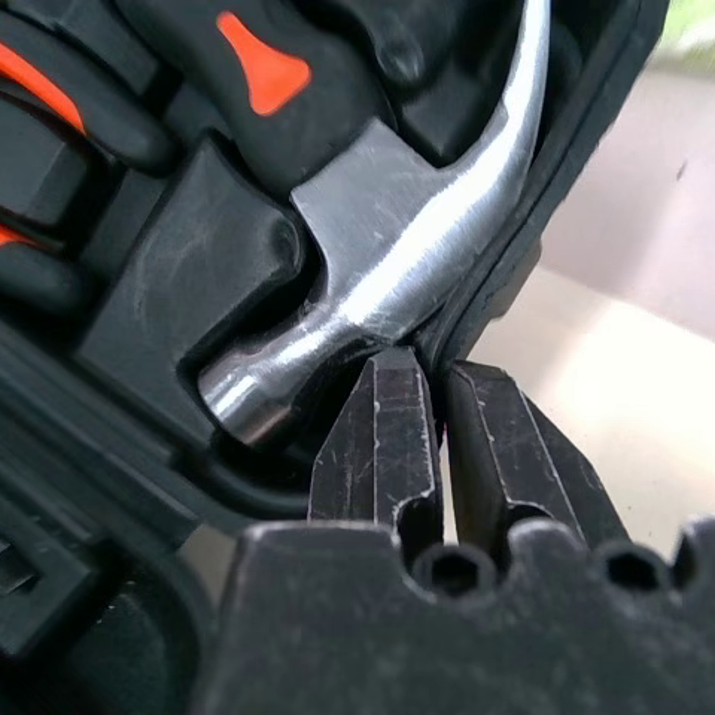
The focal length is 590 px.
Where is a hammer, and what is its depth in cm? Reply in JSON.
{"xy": [396, 268], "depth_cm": 9.6}
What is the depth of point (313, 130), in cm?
9.4
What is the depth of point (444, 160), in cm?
9.5
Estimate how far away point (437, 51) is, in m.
0.090
